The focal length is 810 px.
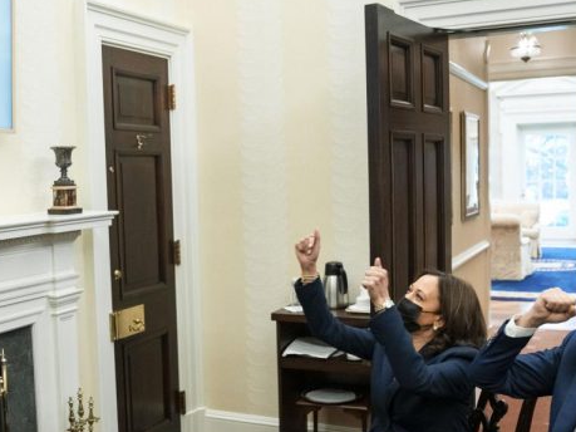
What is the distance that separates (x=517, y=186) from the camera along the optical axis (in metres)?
14.7

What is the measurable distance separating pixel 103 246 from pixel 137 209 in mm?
358

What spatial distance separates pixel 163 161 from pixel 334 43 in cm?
101

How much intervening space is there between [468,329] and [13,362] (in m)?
1.60

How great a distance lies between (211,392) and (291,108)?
1.58 metres

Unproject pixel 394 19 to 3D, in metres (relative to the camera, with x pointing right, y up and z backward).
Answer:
(0.42, 0.79, -3.36)

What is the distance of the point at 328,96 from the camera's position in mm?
4032

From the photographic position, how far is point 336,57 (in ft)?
13.1

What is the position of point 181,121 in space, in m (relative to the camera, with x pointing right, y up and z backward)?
(-0.55, 0.49, -4.15)

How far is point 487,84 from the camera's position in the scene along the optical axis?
768 cm

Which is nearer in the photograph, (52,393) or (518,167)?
(52,393)

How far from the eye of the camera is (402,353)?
2.25 m

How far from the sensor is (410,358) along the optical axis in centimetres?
226

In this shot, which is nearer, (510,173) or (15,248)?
(15,248)

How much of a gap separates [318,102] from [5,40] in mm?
1695

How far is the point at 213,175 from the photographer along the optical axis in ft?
14.0

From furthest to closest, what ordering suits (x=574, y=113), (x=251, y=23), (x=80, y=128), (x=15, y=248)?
(x=574, y=113) → (x=251, y=23) → (x=80, y=128) → (x=15, y=248)

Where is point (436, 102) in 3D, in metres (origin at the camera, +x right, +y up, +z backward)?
(0.68, 0.52, -3.88)

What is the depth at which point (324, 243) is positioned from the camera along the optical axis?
4115mm

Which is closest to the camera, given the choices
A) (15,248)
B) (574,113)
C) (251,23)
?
(15,248)

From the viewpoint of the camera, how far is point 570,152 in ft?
47.8

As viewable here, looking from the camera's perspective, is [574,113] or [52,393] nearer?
[52,393]

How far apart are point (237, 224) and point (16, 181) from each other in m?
1.47
